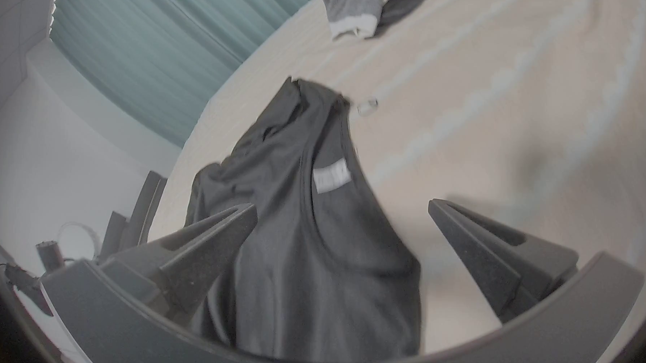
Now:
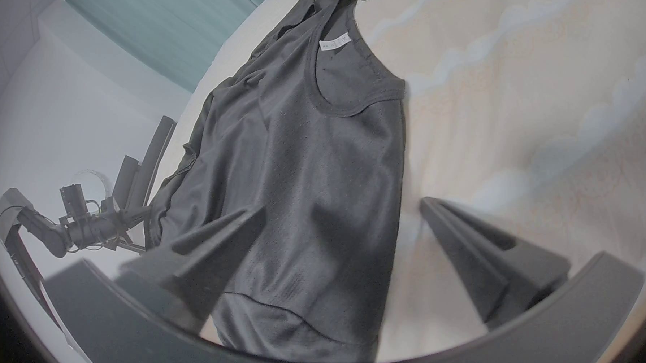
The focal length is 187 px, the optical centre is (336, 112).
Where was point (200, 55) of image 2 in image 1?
[186, 109]
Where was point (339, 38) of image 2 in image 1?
[336, 166]
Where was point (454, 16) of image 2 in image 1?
[474, 167]
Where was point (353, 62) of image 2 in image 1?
[358, 216]
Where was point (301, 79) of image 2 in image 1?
[298, 218]
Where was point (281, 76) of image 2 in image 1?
[274, 205]
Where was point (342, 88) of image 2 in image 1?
[348, 249]
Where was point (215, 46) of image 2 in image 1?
[201, 101]
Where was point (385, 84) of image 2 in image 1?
[399, 261]
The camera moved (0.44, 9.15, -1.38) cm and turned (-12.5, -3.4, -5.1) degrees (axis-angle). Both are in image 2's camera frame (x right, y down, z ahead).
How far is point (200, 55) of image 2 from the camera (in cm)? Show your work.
Match in image 1: (186, 109)
Lens distortion: too large to triangulate
Estimated depth ≈ 178.3 cm
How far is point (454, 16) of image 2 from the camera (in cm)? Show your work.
Match in image 1: (474, 167)
Lens distortion: too large to triangulate
Estimated depth ≈ 11.5 cm
